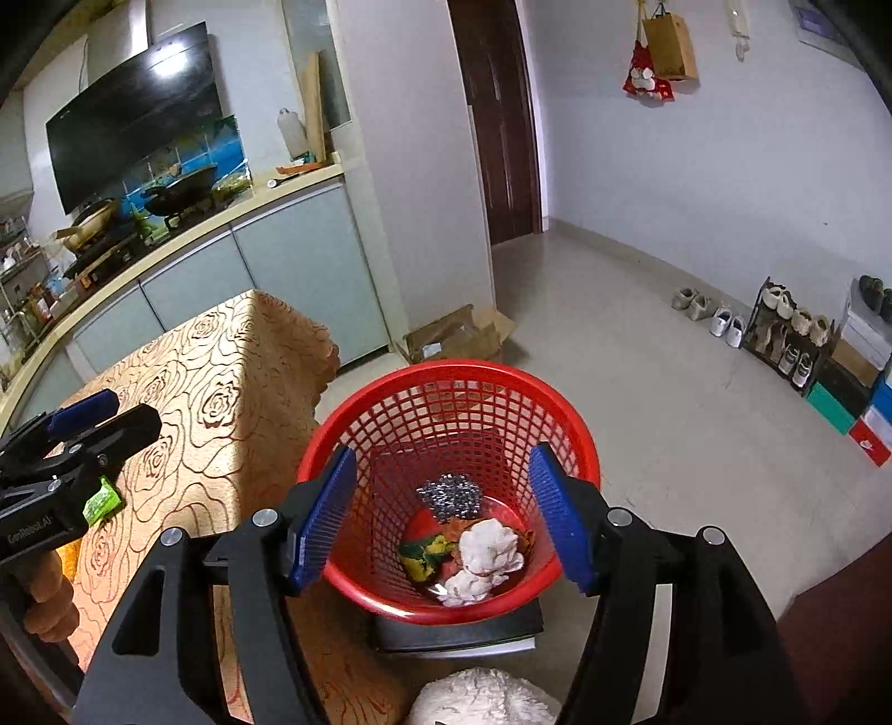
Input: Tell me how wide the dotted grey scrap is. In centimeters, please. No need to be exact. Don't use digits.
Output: Six centimetres
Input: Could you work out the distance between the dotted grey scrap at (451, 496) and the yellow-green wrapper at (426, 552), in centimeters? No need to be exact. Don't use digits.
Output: Six centimetres
